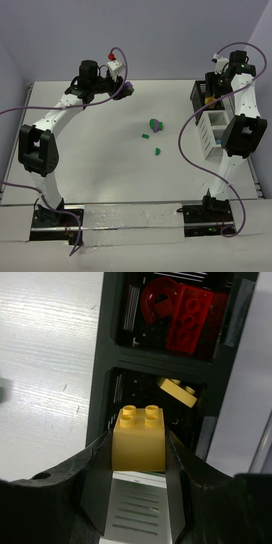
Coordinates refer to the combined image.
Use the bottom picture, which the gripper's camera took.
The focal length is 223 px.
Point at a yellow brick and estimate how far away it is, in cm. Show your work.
Location: (138, 436)
Endpoints: (112, 438), (165, 438)
Apparent span = 165 - 112 = 53 px
Actual span: about 3.1 cm
Depth = focal length * actual span / apparent span = 223 * 3.1 / 53 = 13.0 cm
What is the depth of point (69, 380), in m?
0.314
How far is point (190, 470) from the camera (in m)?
0.082
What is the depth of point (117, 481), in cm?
31.6
